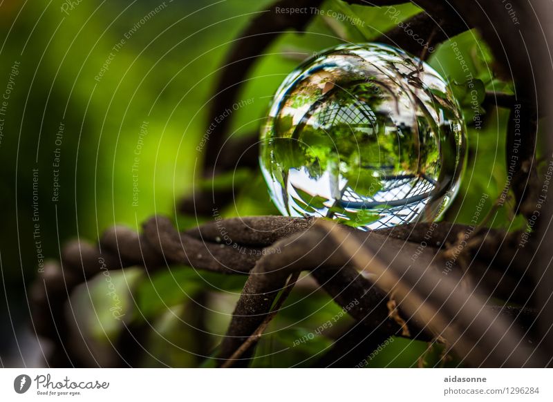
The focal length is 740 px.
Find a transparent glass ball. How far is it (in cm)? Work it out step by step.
Location: (363, 139)
Edges: (261, 139), (464, 140)
Size in pixels = √((464 - 261)² + (140 - 139)²) = 203 px
Actual size ≈ 8.0 cm
Distance from the camera = focal length × actual size / size in pixels = 740 × 8.0 / 203 = 29.2 cm
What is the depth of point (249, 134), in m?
0.370
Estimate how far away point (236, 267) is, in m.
0.301
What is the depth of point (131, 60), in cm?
40.1
